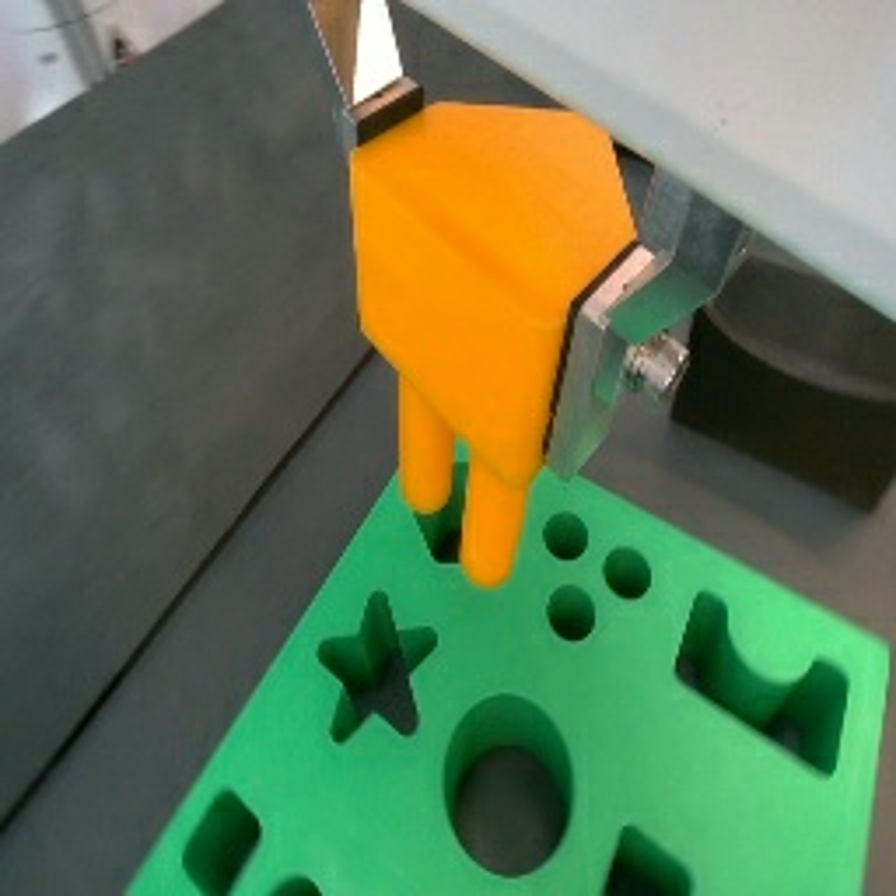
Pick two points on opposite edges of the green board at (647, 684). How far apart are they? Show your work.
Physical size ≈ 26.6 cm
Endpoints: (260, 684), (883, 684)
Size in the image = 883 − 260 = 623 px
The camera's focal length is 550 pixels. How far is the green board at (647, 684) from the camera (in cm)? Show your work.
Depth = focal length × physical size / size in the image = 550 × 26.6 / 623 = 23.5 cm
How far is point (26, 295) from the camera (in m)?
0.30
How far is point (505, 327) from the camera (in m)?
0.12
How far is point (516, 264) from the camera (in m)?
0.12
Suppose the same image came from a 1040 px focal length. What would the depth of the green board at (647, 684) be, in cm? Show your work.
Depth = focal length × physical size / size in the image = 1040 × 26.6 / 623 = 44.4 cm
